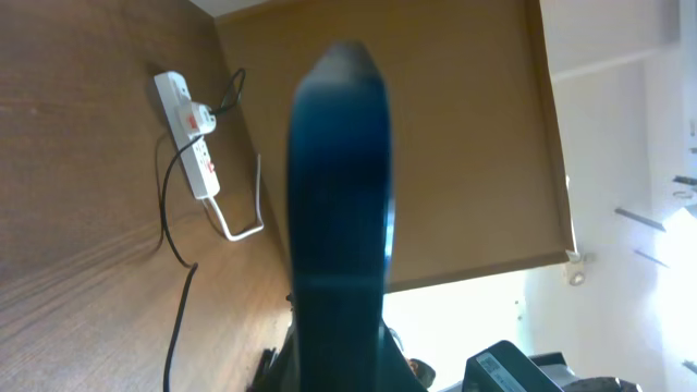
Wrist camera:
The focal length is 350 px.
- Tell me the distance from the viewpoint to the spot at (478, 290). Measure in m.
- Around 2.61 meters
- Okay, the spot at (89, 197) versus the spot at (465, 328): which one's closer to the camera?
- The spot at (89, 197)
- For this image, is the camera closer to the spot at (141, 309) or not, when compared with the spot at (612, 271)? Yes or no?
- Yes
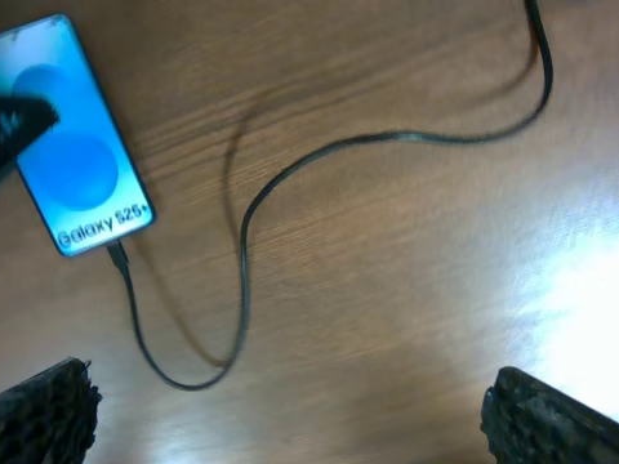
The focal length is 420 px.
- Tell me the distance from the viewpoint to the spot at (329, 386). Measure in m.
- Around 0.33 meters
